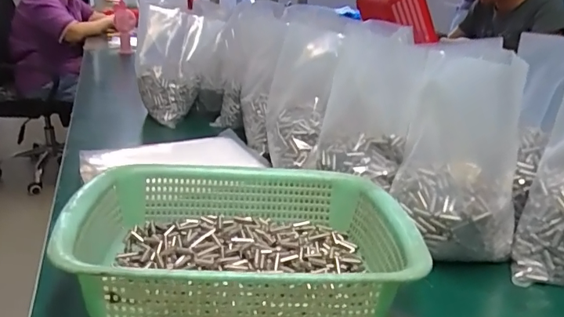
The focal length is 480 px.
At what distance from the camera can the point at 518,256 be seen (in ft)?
1.64

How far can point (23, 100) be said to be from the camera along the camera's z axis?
2.08 meters

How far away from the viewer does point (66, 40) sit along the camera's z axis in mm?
1891

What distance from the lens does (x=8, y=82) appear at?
198.1cm

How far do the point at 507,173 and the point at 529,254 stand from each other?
8.8 centimetres

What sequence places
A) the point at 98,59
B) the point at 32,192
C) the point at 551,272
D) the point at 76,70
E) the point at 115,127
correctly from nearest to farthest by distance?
the point at 551,272 → the point at 115,127 → the point at 98,59 → the point at 76,70 → the point at 32,192

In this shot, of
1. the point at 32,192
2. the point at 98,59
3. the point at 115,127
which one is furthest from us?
the point at 32,192

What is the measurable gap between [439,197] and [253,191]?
7.65 inches

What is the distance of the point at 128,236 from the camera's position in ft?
1.57

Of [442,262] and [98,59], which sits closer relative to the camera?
[442,262]

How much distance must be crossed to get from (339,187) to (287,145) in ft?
0.55

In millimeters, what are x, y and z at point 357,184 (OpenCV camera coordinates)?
(82, 29, 519)

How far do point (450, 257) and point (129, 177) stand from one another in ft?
1.13

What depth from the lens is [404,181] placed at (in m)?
0.50

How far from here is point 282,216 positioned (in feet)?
1.77

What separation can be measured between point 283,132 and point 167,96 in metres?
0.32

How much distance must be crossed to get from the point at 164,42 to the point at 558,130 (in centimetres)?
70.8

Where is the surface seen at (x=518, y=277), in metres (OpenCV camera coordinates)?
(0.235, 0.119, 0.481)

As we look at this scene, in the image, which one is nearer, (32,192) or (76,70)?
(76,70)

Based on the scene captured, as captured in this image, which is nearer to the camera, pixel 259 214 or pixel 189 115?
pixel 259 214

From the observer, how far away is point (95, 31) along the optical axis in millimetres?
1807

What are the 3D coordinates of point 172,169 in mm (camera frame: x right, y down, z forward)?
(-118, 11, 511)

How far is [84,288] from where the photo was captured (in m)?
0.33
